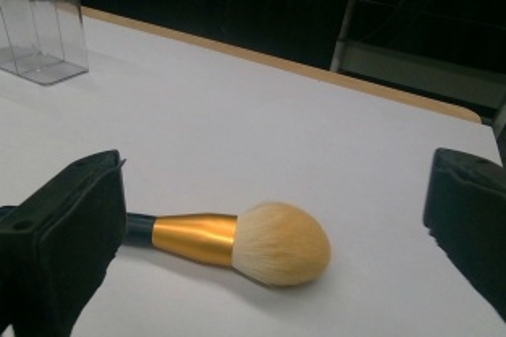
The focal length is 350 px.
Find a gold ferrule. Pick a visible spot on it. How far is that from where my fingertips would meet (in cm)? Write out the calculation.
Where the fingertips would meet: pixel (271, 163), depth ≈ 11.2 cm
Gold ferrule: pixel (194, 235), depth ≈ 19.2 cm
Forward = object depth − fingertip depth = 19.2 − 11.2 = 8.0 cm
Right of the fingertips ≈ -3.5 cm
Down from the fingertips ≈ 4.4 cm
Straight-line distance = √(forward² + right² + down²) = √(8.0² + (-3.5)² + 4.4²) = 9.8 cm
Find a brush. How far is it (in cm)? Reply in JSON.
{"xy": [269, 242], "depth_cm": 17.9}
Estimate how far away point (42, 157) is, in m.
0.26
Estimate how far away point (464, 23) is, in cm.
150.6
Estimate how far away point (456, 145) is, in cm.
34.6
